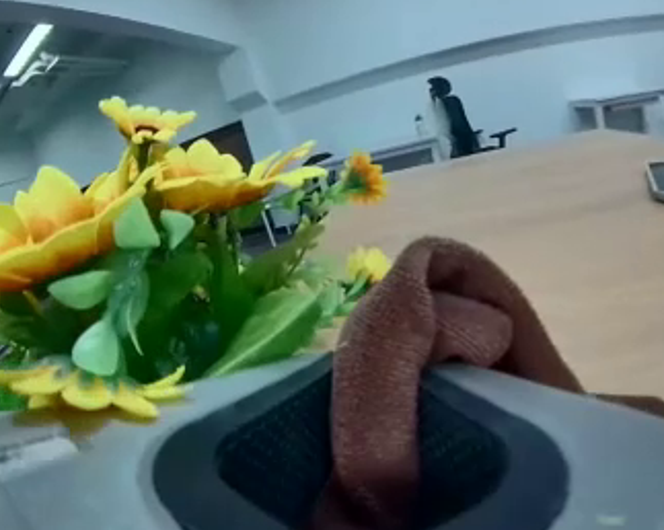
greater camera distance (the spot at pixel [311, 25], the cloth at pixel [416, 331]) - The spot at pixel [311, 25]
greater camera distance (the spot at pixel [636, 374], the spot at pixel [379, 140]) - The spot at pixel [379, 140]
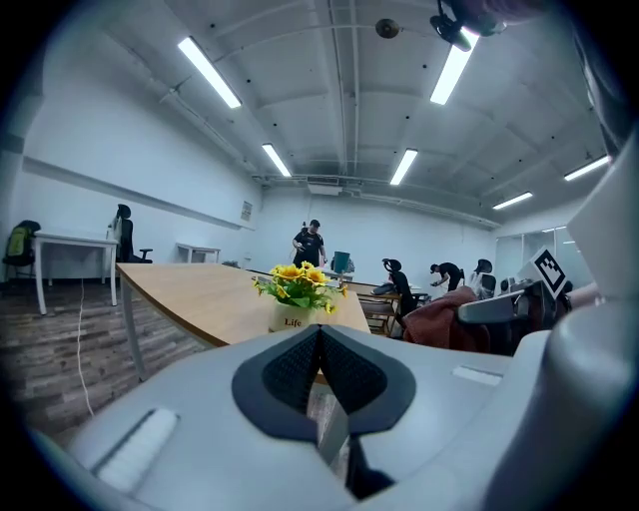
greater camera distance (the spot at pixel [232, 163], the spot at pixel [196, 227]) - The spot at pixel [232, 163]
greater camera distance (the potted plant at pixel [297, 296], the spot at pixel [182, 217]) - The spot at pixel [182, 217]
